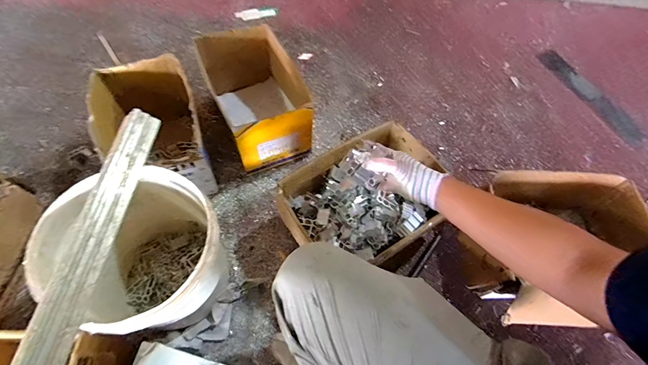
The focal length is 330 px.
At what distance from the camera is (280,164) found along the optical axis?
3.411ft

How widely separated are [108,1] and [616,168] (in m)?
2.010

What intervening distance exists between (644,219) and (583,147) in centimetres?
34.9

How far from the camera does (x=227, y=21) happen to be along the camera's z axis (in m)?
1.375

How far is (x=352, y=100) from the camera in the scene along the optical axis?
47.04 inches

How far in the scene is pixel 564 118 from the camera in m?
1.190

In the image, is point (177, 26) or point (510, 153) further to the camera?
point (177, 26)

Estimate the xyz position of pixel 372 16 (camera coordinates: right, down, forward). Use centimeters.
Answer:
(20.7, -70.7, 140.5)

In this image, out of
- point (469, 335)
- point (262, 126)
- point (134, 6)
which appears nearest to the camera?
point (469, 335)

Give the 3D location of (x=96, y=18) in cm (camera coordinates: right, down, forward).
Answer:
(-91.2, -65.8, 132.0)

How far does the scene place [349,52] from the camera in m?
1.309

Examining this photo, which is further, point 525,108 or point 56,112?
point 525,108

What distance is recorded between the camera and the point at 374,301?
45.1cm

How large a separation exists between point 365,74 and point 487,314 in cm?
89.1

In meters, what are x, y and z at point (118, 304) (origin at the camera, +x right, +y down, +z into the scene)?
(-0.493, 0.291, 0.791)

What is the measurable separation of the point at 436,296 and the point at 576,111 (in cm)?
112.5

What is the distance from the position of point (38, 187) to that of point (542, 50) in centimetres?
188.6

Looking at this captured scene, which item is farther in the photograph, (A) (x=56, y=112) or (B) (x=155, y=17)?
(B) (x=155, y=17)

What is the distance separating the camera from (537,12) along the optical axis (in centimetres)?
150.2

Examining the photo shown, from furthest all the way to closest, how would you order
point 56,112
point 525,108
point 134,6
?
1. point 134,6
2. point 525,108
3. point 56,112

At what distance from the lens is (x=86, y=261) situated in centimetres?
52.6

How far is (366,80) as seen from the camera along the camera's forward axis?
4.066 ft

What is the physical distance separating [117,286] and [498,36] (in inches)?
64.24
